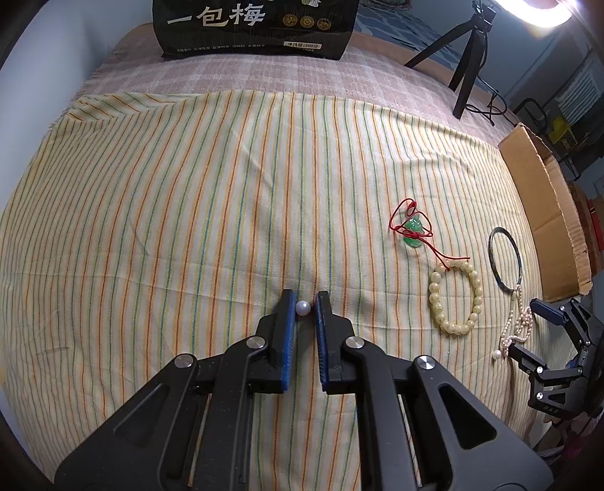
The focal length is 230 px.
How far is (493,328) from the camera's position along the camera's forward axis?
0.461 feet

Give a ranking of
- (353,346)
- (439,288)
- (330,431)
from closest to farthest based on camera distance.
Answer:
1. (353,346)
2. (330,431)
3. (439,288)

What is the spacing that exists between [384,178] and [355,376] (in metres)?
0.143

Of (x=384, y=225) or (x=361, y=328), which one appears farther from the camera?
(x=384, y=225)

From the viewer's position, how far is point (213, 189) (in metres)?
0.134

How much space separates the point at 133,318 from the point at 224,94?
0.180 m

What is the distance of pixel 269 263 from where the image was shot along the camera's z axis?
0.127 meters

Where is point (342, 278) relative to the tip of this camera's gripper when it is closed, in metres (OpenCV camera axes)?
(0.023, -0.012, 0.002)

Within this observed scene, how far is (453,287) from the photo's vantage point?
0.146 m

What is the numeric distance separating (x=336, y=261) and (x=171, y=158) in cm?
12.9

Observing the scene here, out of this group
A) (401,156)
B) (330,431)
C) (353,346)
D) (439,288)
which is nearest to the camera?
(353,346)

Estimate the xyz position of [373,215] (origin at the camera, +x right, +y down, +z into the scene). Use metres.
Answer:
(0.048, -0.016, 0.152)

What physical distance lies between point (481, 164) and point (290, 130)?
0.230 metres

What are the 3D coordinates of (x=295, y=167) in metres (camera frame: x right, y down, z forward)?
(-0.005, -0.048, 0.152)

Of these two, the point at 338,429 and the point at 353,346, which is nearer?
the point at 353,346

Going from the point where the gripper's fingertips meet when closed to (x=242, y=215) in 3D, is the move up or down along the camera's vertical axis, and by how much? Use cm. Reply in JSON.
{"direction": "up", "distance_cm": 4.8}

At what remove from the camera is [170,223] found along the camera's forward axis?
12.0cm

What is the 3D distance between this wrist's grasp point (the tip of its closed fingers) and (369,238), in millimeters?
57

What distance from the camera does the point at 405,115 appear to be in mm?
201

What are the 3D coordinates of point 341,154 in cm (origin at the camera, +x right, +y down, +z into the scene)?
(2.8, -6.3, 16.4)

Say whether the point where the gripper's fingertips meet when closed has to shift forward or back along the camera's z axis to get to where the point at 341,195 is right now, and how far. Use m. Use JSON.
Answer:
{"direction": "forward", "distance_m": 0.021}

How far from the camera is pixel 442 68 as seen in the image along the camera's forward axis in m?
0.333

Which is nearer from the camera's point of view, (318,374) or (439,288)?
(318,374)

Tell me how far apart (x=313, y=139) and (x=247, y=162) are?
5.4cm

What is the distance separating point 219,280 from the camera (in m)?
0.117

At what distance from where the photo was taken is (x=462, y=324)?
0.455 ft

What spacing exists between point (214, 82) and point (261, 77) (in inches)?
1.81
